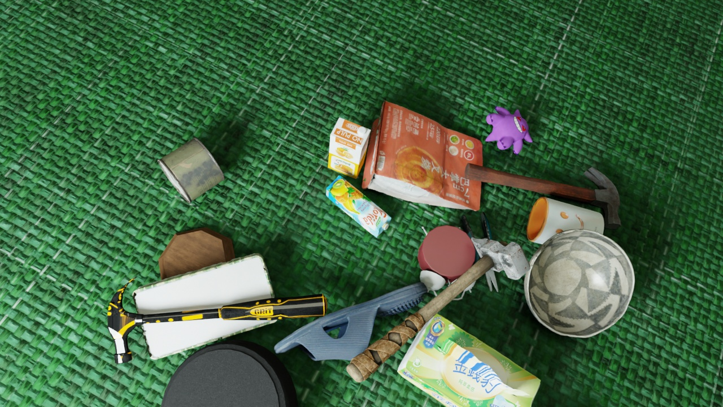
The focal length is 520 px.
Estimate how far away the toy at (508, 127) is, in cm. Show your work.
Edge pixels: (517, 109), (517, 154)
Real span ≈ 8.7 cm
Apparent span = 154 − 109 = 45 px
Distance from the camera = focal length × real span / apparent span = 520 × 8.7 / 45 = 100.5 cm
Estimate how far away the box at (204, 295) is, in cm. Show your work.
Edge pixels: (142, 325), (272, 287)
Real span ≈ 21.2 cm
Apparent span = √((272 − 142)² + (325 − 287)²) = 135 px
Distance from the camera = focal length × real span / apparent span = 520 × 21.2 / 135 = 81.7 cm
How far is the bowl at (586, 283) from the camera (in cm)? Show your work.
Edge pixels: (524, 283), (634, 283)
Real span ≈ 18.7 cm
Apparent span = 634 − 524 = 110 px
Distance from the camera = focal length × real span / apparent span = 520 × 18.7 / 110 = 88.4 cm
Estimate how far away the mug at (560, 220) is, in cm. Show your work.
Edge pixels: (529, 215), (603, 234)
Real span ≈ 13.6 cm
Apparent span = √((603 − 529)² + (234 − 215)²) = 76 px
Distance from the camera = focal length × real span / apparent span = 520 × 13.6 / 76 = 93.1 cm
